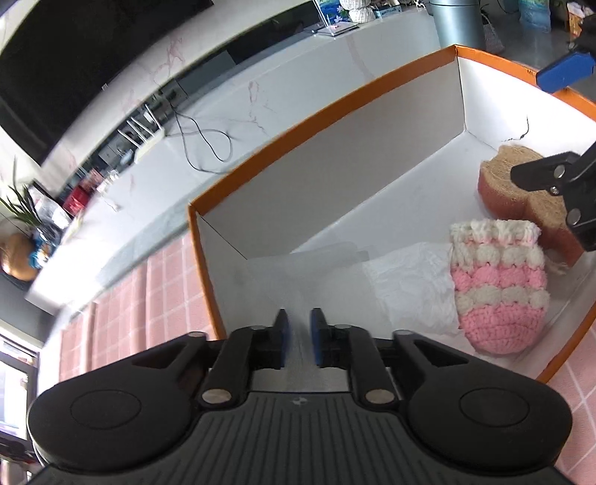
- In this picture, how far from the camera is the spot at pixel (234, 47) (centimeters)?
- 105.0 cm, roughly.
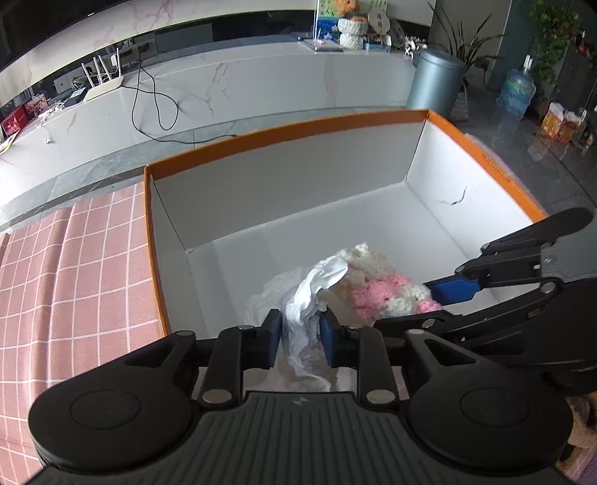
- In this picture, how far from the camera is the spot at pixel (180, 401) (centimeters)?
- 5.5 cm, roughly.
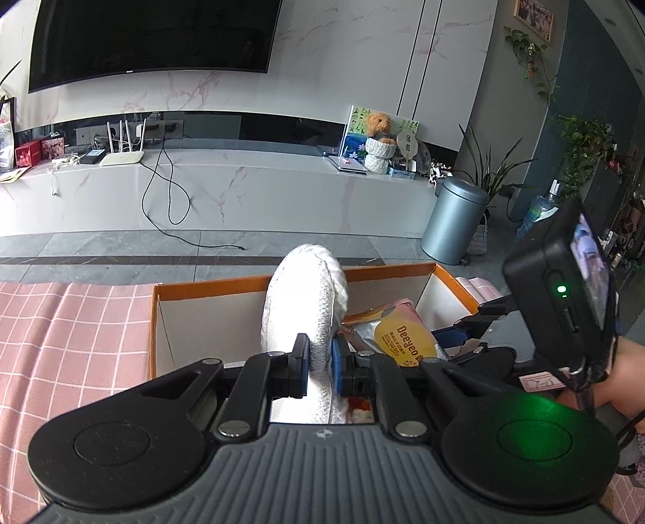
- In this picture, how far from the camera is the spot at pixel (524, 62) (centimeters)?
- 126.7 cm, roughly.
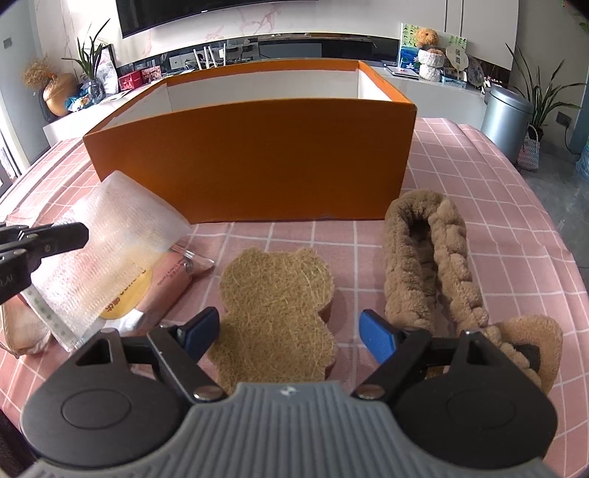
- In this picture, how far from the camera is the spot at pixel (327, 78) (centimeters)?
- 33.4 cm, roughly.
